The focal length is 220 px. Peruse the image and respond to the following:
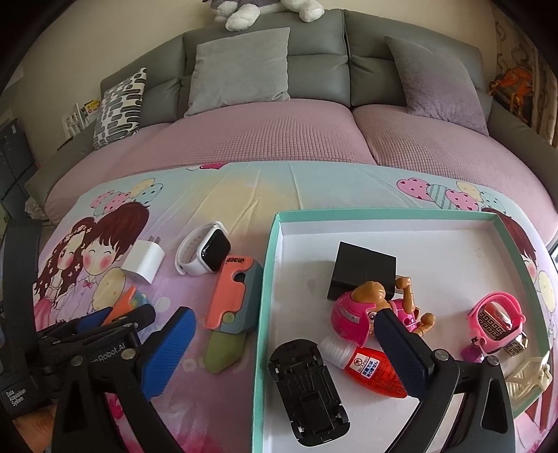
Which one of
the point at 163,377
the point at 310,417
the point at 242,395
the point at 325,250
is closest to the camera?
the point at 163,377

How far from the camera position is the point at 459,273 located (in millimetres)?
167

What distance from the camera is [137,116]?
74.1 centimetres

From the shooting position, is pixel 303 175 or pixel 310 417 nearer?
pixel 310 417

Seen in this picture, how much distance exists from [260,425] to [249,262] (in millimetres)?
133

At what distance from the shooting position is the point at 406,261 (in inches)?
7.31

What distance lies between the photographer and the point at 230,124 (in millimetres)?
498

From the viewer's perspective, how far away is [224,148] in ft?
1.35

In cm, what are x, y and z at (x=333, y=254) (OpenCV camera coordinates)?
(4.9, 0.8, 20.2)

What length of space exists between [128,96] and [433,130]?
1.26 m

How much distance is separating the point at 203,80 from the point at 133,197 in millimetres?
604

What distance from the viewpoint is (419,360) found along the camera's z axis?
61 mm

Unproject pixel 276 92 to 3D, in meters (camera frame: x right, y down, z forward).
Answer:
(-0.024, -0.537, 0.612)

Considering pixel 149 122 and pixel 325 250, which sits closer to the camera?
pixel 325 250

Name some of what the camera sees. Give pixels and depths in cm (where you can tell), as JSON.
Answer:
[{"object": "pink toy bag", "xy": [495, 322]}, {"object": "teal-rimmed tray", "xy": [267, 279], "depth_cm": 16.4}, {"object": "black car", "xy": [309, 376], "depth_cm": 11.7}, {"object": "red bottle", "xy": [370, 369], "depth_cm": 11.6}, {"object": "black cube", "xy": [363, 274], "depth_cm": 15.3}]

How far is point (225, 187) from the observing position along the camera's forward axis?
0.29 m

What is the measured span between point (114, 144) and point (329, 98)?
998 mm

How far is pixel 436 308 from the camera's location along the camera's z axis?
0.497 feet
